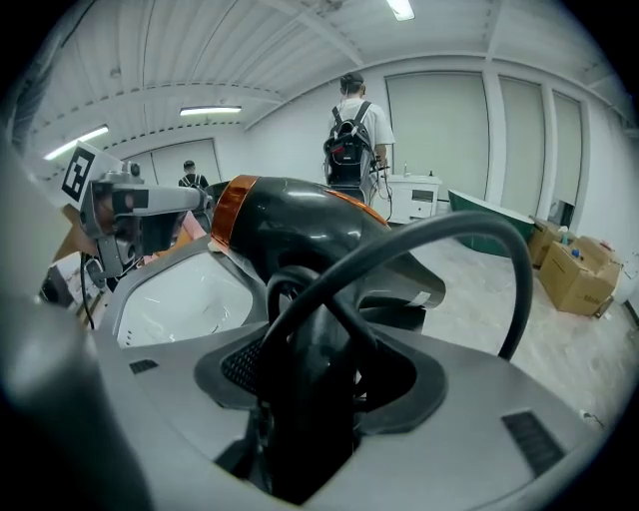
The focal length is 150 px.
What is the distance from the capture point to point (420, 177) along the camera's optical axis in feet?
5.846

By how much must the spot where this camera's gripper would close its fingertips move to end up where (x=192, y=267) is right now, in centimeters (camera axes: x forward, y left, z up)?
(26.6, 37.6, 0.5)

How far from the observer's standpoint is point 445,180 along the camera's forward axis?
1.826 m

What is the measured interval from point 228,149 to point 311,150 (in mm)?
2927

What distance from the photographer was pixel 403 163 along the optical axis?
209.5 cm

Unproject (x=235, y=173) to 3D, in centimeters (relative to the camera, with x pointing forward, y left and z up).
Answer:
(412.7, 271.4, 249.6)

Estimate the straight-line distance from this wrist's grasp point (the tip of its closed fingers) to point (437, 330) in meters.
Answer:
1.142

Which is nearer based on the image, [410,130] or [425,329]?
[425,329]

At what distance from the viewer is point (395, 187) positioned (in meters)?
1.814

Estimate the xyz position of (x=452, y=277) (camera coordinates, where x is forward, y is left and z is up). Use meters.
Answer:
(1.152, -1.234, -0.244)

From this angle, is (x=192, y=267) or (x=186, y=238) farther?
(x=186, y=238)

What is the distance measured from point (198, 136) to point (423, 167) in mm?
5608

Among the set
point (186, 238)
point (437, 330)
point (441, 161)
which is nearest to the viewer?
point (437, 330)

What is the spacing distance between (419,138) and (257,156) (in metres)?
4.269

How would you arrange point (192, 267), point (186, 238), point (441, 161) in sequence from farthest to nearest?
point (441, 161) > point (186, 238) > point (192, 267)

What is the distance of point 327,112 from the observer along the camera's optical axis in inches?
90.72

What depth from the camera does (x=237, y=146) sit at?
3.851 meters

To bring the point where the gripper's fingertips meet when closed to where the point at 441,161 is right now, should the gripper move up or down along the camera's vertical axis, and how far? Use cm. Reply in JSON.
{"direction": "up", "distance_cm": 142.6}

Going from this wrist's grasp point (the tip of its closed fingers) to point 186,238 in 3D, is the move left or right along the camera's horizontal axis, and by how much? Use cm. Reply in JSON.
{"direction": "left", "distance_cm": 141.1}

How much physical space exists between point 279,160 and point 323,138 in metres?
1.490

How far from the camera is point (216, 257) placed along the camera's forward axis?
38.4cm

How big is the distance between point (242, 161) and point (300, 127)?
2.473 m

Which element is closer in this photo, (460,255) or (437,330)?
(437,330)

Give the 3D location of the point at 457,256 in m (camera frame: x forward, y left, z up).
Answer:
(1.396, -1.567, -0.058)

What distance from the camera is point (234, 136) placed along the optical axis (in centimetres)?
367.0

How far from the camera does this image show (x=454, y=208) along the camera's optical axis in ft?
4.872

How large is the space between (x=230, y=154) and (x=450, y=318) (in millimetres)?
5937
